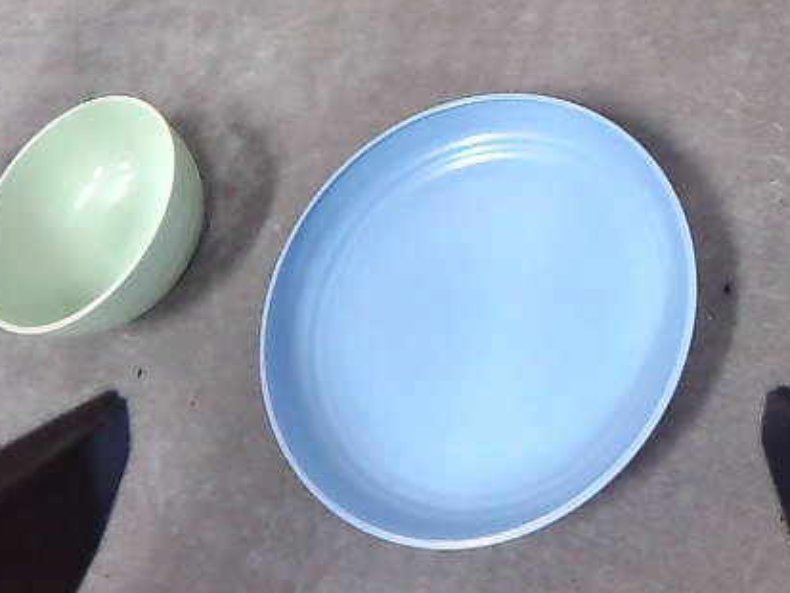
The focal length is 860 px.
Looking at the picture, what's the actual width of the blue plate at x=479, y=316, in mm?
Something like 195 millimeters.
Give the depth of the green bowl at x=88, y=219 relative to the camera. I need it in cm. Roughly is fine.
The camera is 52 centimeters from the green bowl at x=88, y=219.
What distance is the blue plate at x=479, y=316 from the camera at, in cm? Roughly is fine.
I'd say 38 centimeters.
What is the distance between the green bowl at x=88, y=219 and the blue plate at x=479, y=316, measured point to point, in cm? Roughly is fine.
Looks like 28 centimeters.
